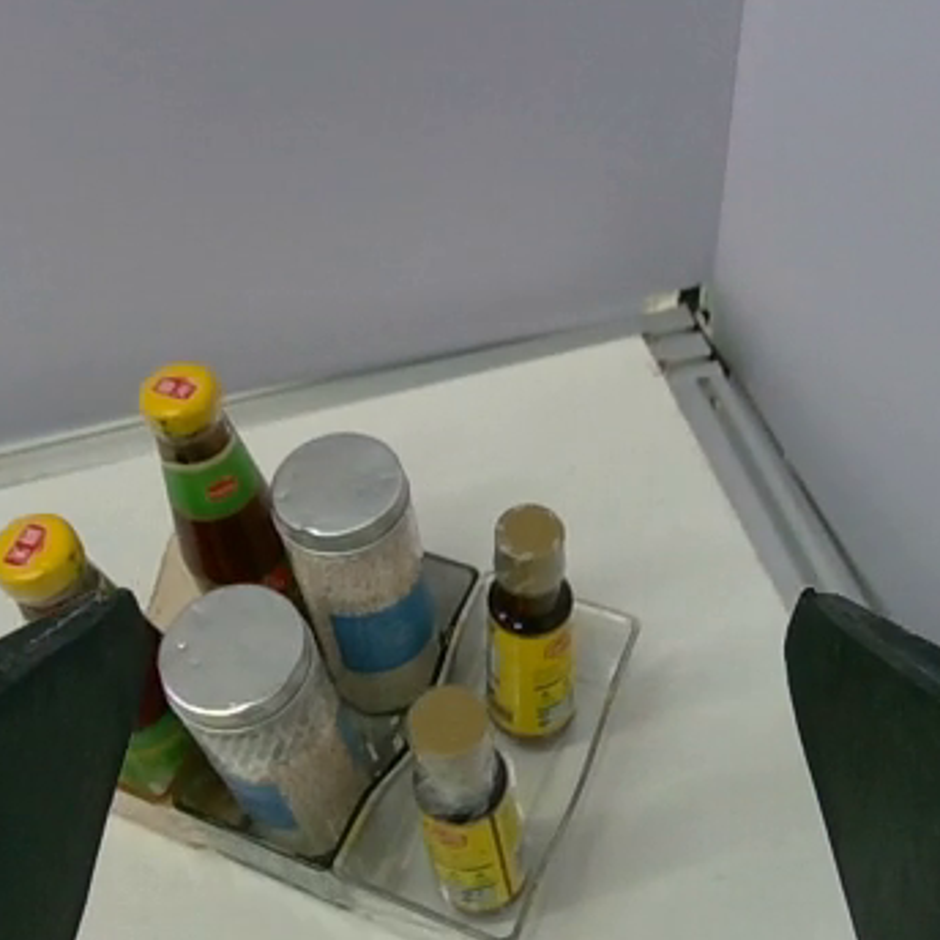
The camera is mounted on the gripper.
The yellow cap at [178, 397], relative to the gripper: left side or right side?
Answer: Left
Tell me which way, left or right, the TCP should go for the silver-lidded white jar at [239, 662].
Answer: Left
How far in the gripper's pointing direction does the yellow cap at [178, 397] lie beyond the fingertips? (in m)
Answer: 0.221 m
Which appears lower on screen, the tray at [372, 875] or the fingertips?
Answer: The tray at [372, 875]
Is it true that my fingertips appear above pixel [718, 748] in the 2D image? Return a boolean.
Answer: True
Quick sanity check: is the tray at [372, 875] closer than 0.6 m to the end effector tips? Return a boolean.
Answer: True
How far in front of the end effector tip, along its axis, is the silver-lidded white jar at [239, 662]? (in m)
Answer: 0.122 m
